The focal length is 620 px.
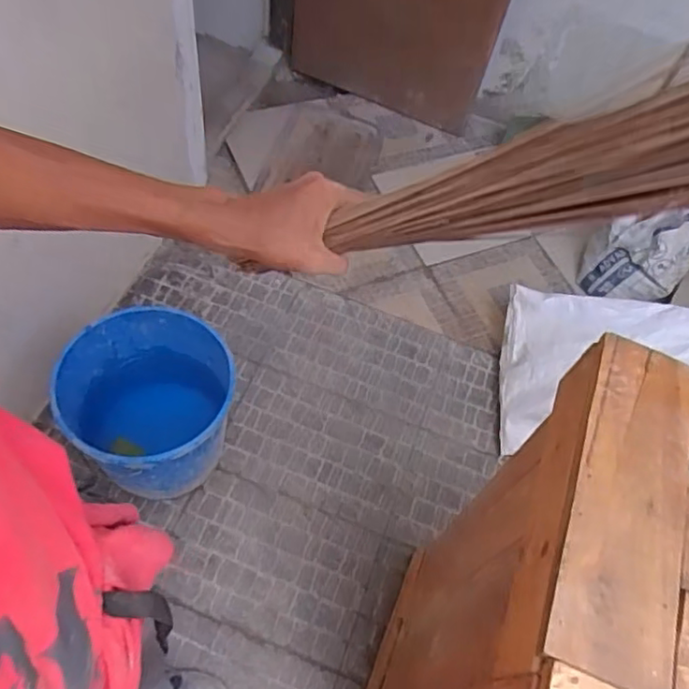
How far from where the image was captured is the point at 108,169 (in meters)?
0.464

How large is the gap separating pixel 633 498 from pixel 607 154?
0.332 metres

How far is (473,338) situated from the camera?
1751 millimetres

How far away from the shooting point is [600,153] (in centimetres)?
35.2

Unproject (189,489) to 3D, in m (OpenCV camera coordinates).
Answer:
(-0.351, 0.328, 1.411)

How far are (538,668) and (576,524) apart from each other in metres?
0.119

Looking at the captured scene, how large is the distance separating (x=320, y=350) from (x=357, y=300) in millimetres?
200

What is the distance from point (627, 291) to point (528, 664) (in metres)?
1.496

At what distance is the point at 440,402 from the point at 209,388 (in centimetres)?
59.9

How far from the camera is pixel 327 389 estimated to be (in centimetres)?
160.6

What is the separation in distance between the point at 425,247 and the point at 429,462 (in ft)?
2.252

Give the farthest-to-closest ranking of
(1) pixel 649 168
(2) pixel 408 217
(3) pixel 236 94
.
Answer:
(3) pixel 236 94
(2) pixel 408 217
(1) pixel 649 168

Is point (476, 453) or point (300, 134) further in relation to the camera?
point (300, 134)

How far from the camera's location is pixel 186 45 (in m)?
1.527

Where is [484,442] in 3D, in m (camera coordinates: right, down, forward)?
(0.357, 0.249, 1.587)

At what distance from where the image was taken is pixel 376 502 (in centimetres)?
147.4

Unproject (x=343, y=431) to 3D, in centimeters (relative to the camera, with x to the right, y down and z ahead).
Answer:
(-0.4, 21.7, 155.8)

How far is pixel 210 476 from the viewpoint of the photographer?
4.745 feet

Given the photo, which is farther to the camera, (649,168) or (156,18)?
(156,18)

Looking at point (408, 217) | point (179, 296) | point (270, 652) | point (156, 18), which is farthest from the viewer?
point (179, 296)

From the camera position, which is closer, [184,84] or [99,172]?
[99,172]

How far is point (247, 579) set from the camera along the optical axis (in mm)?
1347

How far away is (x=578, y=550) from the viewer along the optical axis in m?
0.518
